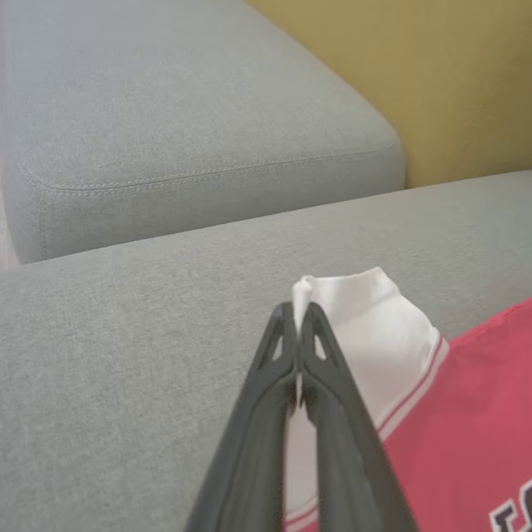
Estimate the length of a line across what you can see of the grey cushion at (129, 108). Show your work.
Physical size ~ 53.1 cm
Edges: (0, 134), (328, 70)
Size in pixels = sqrt((328 - 0)**2 + (134 - 70)**2) = 334 px
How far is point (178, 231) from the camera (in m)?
0.433
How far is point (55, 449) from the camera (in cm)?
18.1
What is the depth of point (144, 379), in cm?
21.2
